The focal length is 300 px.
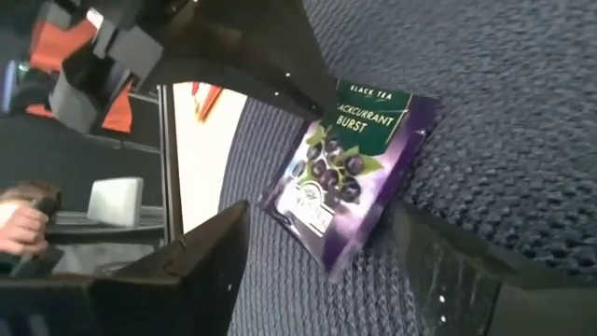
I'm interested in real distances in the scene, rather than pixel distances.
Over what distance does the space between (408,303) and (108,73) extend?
0.15 meters

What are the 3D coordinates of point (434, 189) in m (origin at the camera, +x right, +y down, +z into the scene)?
(0.045, 0.008, 0.101)

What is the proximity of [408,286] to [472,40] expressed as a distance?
8.4 centimetres

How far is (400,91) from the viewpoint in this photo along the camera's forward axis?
11.3cm

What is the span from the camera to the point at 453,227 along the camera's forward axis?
81mm

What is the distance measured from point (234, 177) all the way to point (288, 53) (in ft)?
0.30

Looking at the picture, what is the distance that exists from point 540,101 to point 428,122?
1.22 inches

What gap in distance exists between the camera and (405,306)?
0.337 ft

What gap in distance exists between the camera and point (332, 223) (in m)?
0.13

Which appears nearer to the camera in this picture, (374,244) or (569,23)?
(569,23)

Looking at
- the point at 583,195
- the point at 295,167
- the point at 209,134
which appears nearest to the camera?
the point at 583,195

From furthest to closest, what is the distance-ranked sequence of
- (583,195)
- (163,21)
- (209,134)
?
(209,134), (163,21), (583,195)

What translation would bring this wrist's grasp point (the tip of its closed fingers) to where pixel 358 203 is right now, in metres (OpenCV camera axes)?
(0.013, -0.004, 0.010)

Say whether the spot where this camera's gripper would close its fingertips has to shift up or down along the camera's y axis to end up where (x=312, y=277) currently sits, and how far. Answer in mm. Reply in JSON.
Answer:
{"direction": "down", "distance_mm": 30}

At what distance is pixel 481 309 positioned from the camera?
2.49 inches

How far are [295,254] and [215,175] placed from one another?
0.316 ft

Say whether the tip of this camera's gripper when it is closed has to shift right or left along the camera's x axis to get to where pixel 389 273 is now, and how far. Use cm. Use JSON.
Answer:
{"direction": "right", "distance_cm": 2.2}

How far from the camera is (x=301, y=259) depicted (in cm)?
13.9

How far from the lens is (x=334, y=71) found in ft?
0.46

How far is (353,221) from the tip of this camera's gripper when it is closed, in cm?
1.5

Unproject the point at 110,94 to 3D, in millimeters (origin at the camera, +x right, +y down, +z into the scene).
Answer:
(-83, -32, 133)

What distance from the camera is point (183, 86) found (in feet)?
0.91

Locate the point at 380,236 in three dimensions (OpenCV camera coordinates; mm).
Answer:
(30, 26, 113)

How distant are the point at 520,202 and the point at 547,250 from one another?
1.4cm

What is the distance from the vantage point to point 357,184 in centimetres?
12.1

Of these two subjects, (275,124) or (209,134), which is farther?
(209,134)

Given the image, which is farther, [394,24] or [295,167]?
[295,167]
